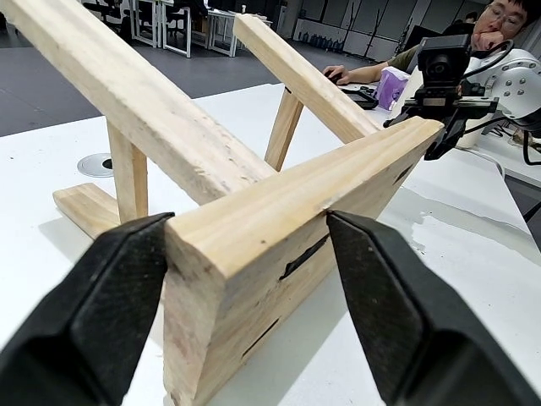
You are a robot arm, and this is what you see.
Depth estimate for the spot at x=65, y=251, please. Roughly 222 mm
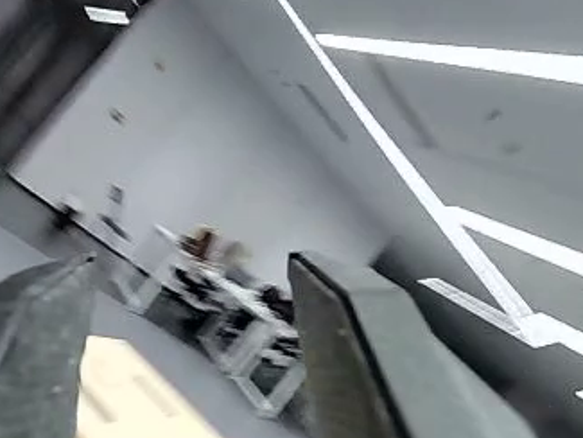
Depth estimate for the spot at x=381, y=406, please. Roughly 69 mm
